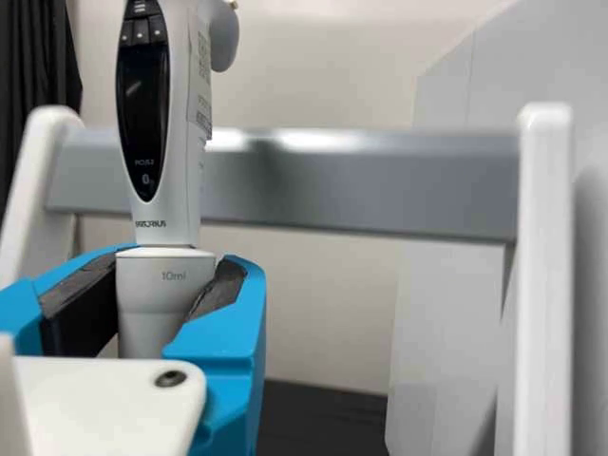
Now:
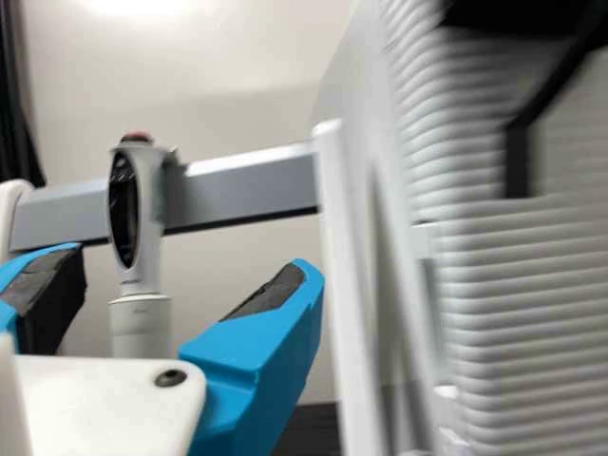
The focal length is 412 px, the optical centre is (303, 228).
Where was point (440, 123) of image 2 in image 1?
out of view
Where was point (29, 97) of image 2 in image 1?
out of view
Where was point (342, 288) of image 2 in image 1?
[551, 388]
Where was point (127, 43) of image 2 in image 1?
out of view
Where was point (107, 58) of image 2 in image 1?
out of view
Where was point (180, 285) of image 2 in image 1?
[216, 232]
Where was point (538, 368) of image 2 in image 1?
out of view
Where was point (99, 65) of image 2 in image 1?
out of view
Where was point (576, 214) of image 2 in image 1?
out of view
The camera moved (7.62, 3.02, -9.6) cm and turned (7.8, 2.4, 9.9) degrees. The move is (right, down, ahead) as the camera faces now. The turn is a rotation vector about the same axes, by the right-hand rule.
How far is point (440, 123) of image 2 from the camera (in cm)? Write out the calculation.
In image 1: out of view, so can't triangulate
Depth by eye ~ 20.1 cm
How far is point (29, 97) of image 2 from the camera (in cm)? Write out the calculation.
In image 1: out of view, so can't triangulate
Depth by eye ~ 106.6 cm
